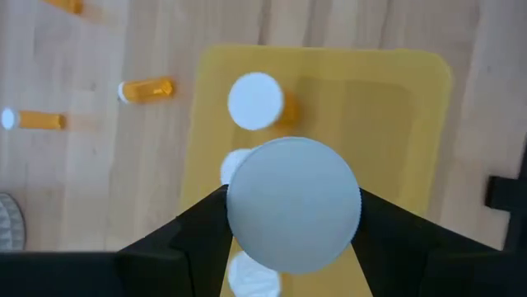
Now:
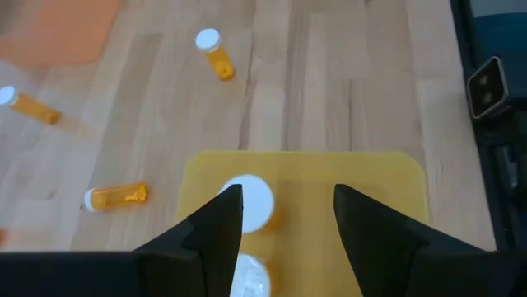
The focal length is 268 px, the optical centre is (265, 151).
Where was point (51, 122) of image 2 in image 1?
[76, 11]
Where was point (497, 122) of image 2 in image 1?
out of view
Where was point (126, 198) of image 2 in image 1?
[154, 91]
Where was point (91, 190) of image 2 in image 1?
[122, 84]
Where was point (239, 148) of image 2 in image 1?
[258, 42]
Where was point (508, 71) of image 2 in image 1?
out of view
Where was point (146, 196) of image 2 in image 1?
[172, 90]
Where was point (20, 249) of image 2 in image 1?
[80, 131]
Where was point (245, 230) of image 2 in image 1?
[253, 128]
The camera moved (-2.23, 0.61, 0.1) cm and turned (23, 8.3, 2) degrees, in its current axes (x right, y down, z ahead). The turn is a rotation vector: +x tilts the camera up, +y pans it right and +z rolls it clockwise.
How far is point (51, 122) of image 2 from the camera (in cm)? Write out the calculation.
Same point in image 1: (76, 11)
Lens distortion: small
Corrected for the turn = (76, 11) rotated by (-23, -8.3, -2) degrees = (35, 128)
Parallax in x = 35 - 51 = -16 px
Pixels from centre = 35 - 265 = -230 px
Depth = (focal length · move right - pixels from centre · move ahead) / parallax = (268 · (-2.23) - (-230) · 0.1) / (-16) = (-597.64 - (-23)) / (-16) = -574.64 / (-16) = 35.9 cm
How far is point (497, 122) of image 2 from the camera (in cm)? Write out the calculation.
Same point in image 1: out of view, so can't triangulate
Depth by eye ≈ 22.6 cm
